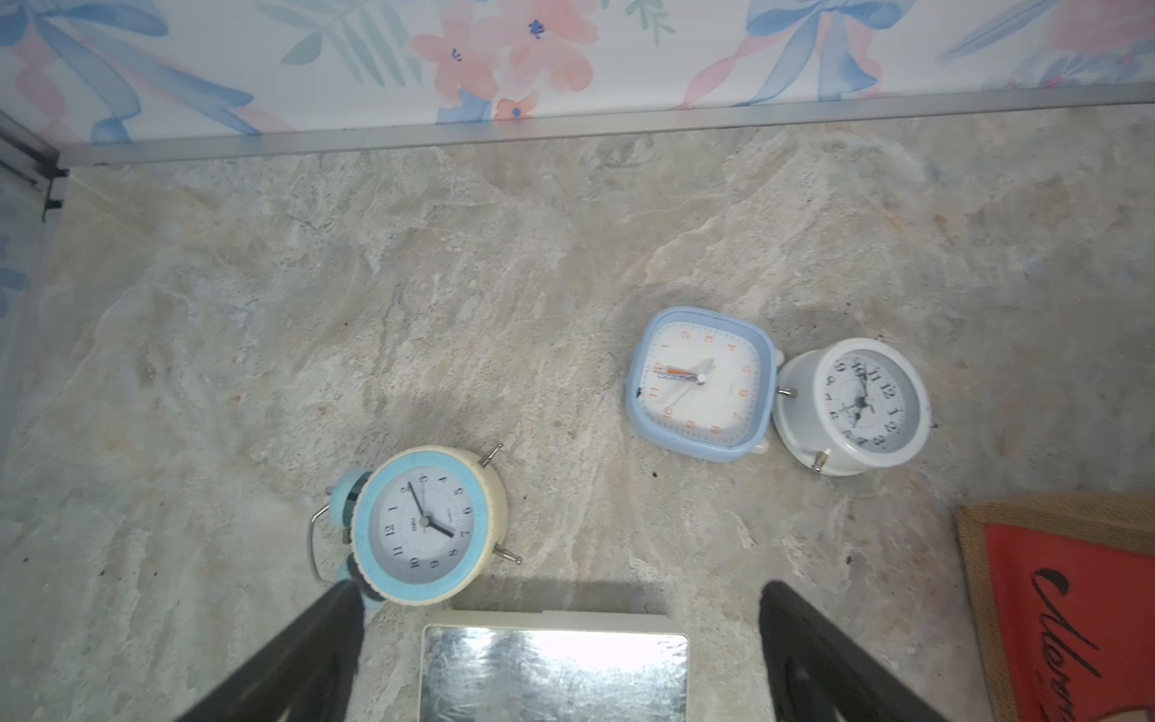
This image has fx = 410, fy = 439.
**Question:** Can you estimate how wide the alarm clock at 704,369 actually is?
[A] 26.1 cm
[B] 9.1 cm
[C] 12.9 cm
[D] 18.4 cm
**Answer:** [B] 9.1 cm

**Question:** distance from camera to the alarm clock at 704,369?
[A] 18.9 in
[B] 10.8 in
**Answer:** [B] 10.8 in

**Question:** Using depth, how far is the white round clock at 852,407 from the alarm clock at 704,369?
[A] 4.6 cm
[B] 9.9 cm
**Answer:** [B] 9.9 cm

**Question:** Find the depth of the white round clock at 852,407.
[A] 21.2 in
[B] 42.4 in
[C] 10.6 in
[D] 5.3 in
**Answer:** [C] 10.6 in

